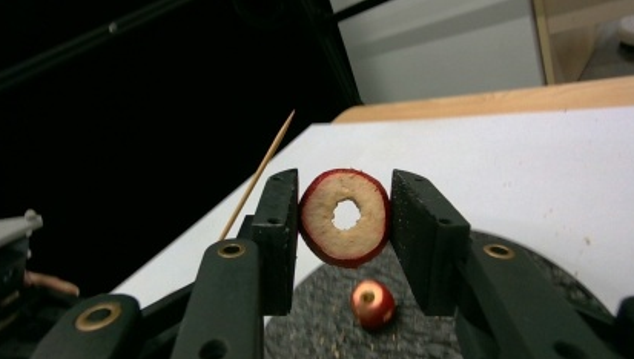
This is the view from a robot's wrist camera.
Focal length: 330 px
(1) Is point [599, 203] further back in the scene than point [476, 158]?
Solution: No.
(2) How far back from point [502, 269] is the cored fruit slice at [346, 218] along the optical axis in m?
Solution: Roughly 0.289 meters.
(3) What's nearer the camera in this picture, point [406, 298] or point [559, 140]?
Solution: Point [406, 298].
